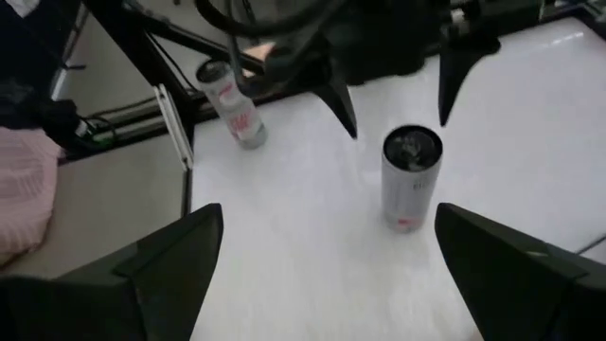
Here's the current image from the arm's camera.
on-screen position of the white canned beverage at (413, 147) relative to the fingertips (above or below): Above
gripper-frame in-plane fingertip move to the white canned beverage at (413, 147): Right by 4 in, down by 1 in
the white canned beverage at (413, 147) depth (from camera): 11 in
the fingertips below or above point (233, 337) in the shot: Above
